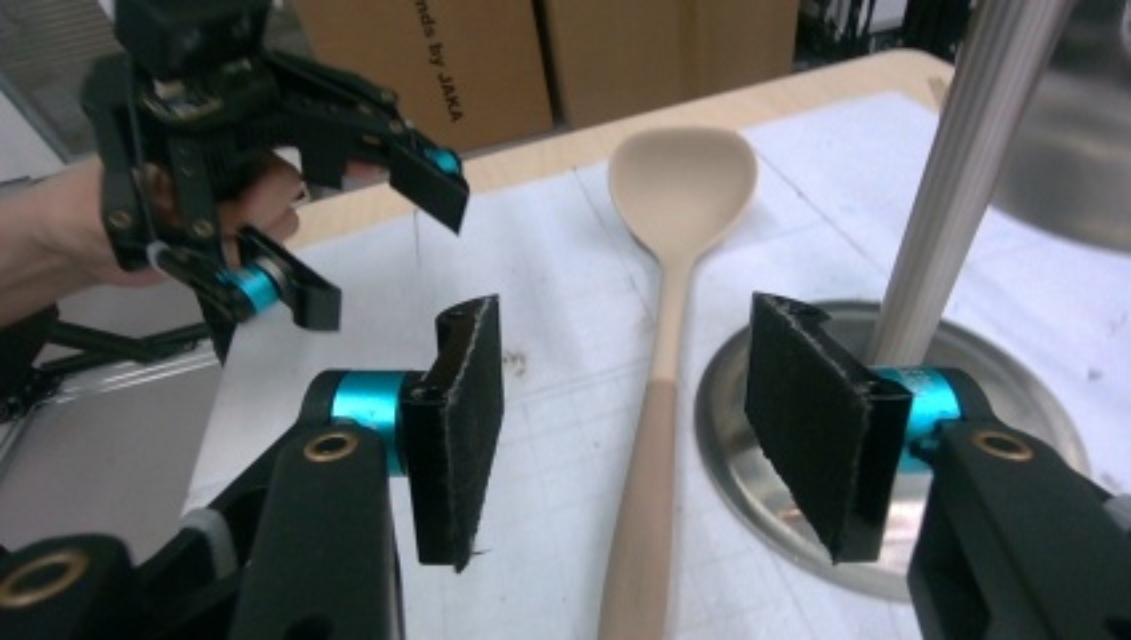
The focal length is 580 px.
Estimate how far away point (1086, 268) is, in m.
0.290
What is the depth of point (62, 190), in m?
0.239
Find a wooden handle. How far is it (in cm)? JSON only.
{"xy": [633, 601], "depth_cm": 19.8}
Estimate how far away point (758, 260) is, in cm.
33.5
